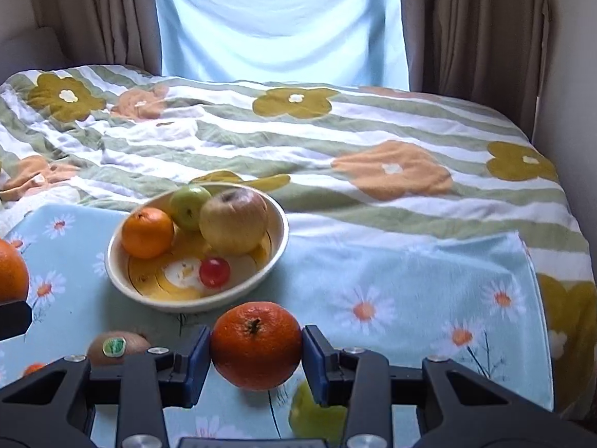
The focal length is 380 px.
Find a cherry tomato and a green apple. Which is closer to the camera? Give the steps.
Cherry tomato: pixel (215, 271), depth: about 37.4 cm
Green apple: pixel (189, 199), depth: about 43.5 cm
Comparison: 37.4 < 43.5
Closer: cherry tomato
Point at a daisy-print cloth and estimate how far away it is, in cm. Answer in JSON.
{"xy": [463, 301], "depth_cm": 34.4}
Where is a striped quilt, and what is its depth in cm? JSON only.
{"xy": [377, 167], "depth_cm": 86.9}
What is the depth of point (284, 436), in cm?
27.0
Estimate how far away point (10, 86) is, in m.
1.179
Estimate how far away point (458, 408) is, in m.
0.063
